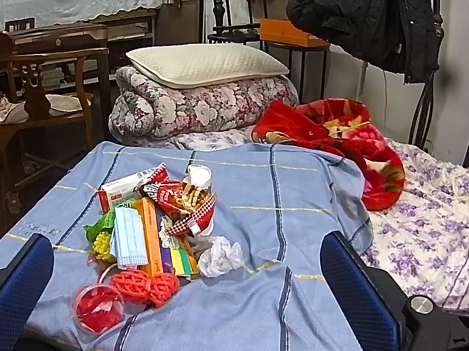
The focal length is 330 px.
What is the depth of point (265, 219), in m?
0.48
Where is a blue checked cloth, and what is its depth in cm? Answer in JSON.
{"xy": [240, 314], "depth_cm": 31.6}
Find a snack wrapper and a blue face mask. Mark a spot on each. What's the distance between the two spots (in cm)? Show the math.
Snack wrapper: at (187, 197), depth ≈ 40.3 cm
Blue face mask: at (127, 243), depth ≈ 34.9 cm
Difference across the image ≈ 7.9 cm
Depth difference = 40.3 - 34.9 = 5.4 cm
Total distance = √(difference across the image² + depth difference²) = √(7.9² + 5.4²) = 9.6 cm
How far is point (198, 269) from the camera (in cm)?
37.6
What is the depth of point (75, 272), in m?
0.38
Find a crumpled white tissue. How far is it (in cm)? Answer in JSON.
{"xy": [220, 257], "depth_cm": 35.2}
